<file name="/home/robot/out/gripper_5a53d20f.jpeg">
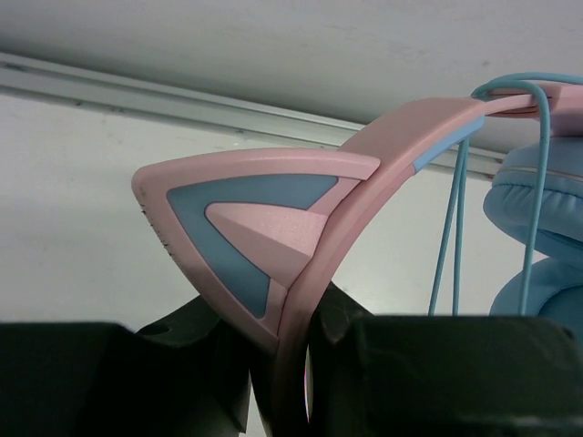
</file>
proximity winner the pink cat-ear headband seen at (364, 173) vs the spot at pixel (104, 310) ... the pink cat-ear headband seen at (364, 173)
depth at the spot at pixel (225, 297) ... 0.076 m
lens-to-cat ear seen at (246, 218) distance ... 0.073 m
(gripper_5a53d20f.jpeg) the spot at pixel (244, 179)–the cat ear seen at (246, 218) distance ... 0.008 m
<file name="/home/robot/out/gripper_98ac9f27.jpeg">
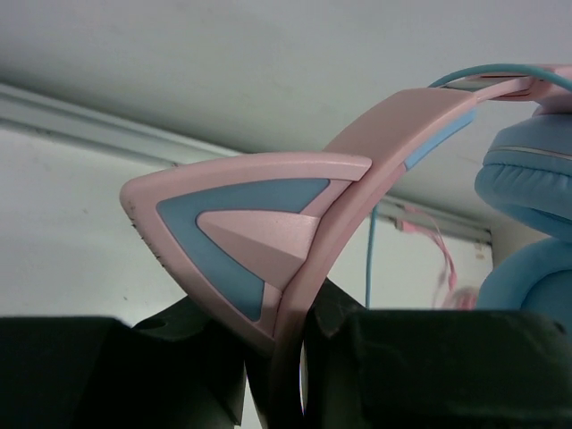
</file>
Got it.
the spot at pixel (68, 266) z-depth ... 0.374 m
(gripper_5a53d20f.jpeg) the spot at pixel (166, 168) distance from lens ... 0.067 m
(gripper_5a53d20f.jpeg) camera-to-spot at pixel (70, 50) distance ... 0.423 m
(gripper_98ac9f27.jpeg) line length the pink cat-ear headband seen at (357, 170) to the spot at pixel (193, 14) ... 0.310 m
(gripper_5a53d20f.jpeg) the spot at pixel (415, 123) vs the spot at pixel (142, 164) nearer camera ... the spot at pixel (415, 123)
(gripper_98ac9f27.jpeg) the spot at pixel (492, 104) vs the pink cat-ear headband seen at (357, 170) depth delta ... 0.334 m
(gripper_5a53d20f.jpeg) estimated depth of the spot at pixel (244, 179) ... 0.071 m
